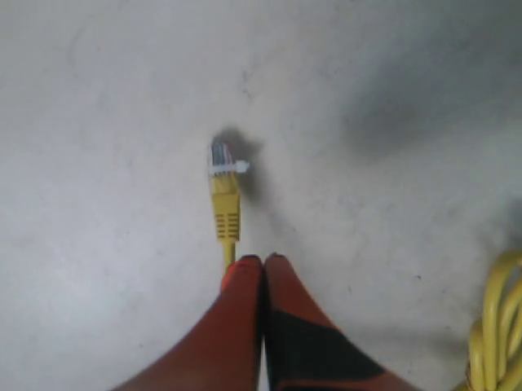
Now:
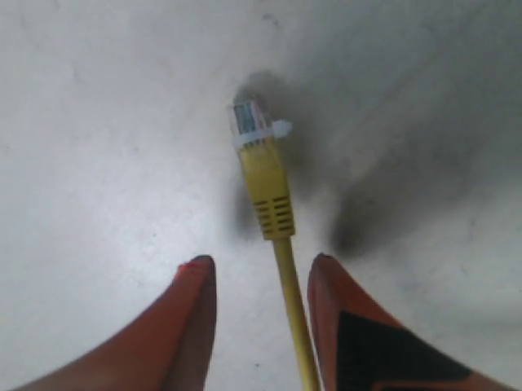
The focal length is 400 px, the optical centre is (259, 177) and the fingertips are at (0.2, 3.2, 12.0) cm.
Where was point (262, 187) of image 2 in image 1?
[222, 205]
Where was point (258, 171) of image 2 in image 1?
[221, 193]
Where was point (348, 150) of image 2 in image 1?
[284, 190]
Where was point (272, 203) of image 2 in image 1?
[227, 216]
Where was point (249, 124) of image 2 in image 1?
[220, 159]
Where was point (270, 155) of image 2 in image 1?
[231, 184]
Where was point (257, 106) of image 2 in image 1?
[227, 148]
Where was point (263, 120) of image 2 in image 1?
[231, 158]
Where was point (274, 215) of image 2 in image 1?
[227, 225]
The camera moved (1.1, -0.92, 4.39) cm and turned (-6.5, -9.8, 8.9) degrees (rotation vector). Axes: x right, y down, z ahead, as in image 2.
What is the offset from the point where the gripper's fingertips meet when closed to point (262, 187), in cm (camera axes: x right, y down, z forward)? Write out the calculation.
Match in image 1: (222, 205)
Lens distortion: small
Corrected for the turn = (222, 205) rotated by (6.5, 9.8, -8.9) degrees = (292, 160)
Disparity in x = 292 - 262 = 30 px
Pixels from centre = 292 - 259 = 33 px
Depth = (focal length * move right - pixels from centre * move ahead) / disparity = (400 * 1.1 - 33 * 4.39) / 30 = (440 - 144.87) / 30 = 295.13 / 30 = 9.8 cm
Right of the camera = (x - centre x) * depth / focal length = (262 - 259) * 9.8 / 400 = 0.1 cm
Down from the camera = (y - centre y) * depth / focal length = (187 - 177) * 9.8 / 400 = 0.2 cm
Offset = (right, down, depth) - fingertips = (0.1, 0.2, 9.8) - (0.2, 3.2, 12.0) = (-0.1, -3.0, -2.2) cm
Between the fingers? no
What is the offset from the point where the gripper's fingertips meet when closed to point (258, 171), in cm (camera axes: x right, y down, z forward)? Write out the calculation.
Match in image 1: (221, 193)
Lens distortion: small
Corrected for the turn = (221, 193) rotated by (6.5, 9.8, -8.9) degrees = (289, 148)
Disparity in x = 289 - 258 = 31 px
Pixels from centre = 289 - 259 = 30 px
Depth = (focal length * move right - pixels from centre * move ahead) / disparity = (400 * 1.1 - 30 * 4.39) / 31 = (440 - 131.7) / 31 = 308.3 / 31 = 9.9 cm
Right of the camera = (x - centre x) * depth / focal length = (258 - 259) * 9.9 / 400 = 0.0 cm
Down from the camera = (y - centre y) * depth / focal length = (171 - 177) * 9.9 / 400 = -0.1 cm
Offset = (right, down, depth) - fingertips = (0.0, -0.1, 9.9) - (0.2, 3.2, 12.0) = (-0.2, -3.3, -2.1) cm
Between the fingers? no
